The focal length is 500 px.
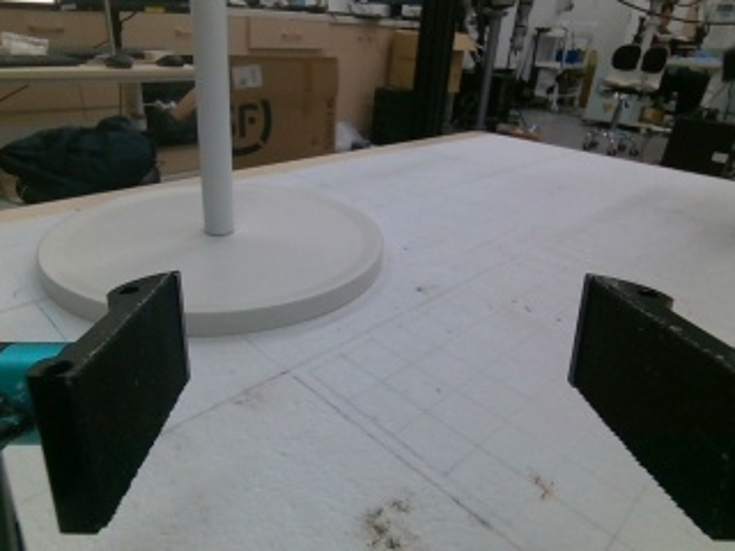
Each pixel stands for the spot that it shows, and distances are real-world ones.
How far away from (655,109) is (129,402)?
4.026 m

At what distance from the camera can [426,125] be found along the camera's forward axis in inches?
66.44

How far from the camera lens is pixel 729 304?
12.08 inches

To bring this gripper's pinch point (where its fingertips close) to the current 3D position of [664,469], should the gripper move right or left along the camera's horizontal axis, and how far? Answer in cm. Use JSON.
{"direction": "right", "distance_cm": 4.5}

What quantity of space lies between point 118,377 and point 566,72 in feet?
14.112

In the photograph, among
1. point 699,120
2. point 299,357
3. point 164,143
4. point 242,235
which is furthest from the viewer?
point 699,120

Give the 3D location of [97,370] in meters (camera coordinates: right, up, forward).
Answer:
(-0.039, -0.014, 0.069)

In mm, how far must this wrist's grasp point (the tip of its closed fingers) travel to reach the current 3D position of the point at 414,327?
143

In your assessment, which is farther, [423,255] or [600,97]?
[600,97]

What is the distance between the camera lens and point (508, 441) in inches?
7.38

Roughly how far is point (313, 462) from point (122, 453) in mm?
102

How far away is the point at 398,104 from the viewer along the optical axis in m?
2.946

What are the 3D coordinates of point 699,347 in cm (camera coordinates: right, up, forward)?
(4.7, -1.0, 7.4)

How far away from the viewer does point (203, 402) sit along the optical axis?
19.0cm

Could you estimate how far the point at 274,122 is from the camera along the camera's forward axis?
75.77 inches

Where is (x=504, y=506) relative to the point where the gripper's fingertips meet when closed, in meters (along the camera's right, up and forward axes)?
(0.042, -0.066, 0.047)

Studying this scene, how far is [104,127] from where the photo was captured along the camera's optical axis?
3.678ft

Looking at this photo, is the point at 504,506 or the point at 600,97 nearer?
the point at 504,506

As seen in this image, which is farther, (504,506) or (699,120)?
(699,120)

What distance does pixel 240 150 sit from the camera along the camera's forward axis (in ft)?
6.215

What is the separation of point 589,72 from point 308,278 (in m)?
4.123

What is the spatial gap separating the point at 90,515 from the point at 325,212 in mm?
311

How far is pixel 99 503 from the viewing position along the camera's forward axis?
2.67 inches

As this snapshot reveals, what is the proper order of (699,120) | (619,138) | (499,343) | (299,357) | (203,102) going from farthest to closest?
(619,138) > (699,120) > (203,102) > (499,343) > (299,357)

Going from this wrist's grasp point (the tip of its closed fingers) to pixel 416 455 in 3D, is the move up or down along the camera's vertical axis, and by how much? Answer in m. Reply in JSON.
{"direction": "down", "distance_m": 0.056}

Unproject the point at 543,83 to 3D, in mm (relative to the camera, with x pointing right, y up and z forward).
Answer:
(1331, 1464, 3894)

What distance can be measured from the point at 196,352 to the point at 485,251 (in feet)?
0.694
